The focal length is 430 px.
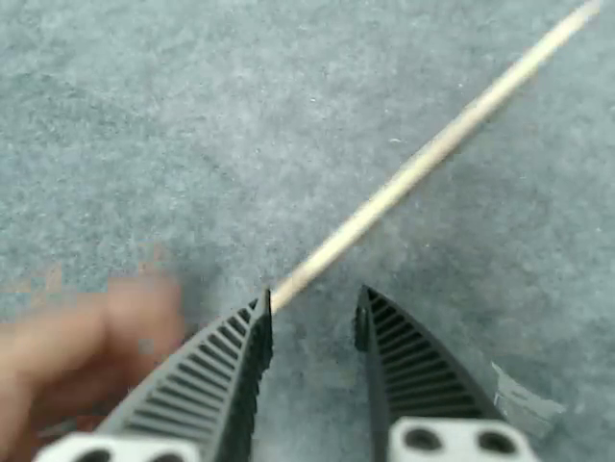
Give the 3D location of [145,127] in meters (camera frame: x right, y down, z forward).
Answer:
(-0.063, -0.042, 0.172)

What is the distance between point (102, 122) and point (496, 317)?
0.164 metres

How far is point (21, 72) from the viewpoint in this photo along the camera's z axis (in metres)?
0.185

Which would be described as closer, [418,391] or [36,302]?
[418,391]

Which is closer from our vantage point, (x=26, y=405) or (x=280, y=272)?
(x=26, y=405)

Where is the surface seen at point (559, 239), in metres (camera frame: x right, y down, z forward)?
(0.086, 0.002, 0.148)

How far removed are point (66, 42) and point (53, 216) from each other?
0.258ft

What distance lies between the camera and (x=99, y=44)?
0.608 ft

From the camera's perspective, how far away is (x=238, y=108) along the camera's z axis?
17.1cm

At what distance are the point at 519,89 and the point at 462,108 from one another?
0.073 ft

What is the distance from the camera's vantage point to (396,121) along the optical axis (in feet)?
0.538

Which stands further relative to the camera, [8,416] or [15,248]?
[15,248]

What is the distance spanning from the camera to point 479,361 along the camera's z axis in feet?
0.458

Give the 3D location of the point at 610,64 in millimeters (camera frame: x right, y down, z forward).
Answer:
(114, -63, 162)

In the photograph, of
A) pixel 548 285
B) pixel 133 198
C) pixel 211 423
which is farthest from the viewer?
pixel 133 198

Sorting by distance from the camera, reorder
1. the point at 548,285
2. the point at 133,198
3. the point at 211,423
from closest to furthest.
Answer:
the point at 211,423 → the point at 548,285 → the point at 133,198

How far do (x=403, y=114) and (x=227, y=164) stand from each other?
6.9cm

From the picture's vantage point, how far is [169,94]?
17.6cm

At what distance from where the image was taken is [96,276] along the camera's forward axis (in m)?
0.158

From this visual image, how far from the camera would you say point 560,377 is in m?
0.136

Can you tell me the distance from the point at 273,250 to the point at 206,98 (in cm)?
6.9

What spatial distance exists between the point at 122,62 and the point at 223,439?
162 millimetres

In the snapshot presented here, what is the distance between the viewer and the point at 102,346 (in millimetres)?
115
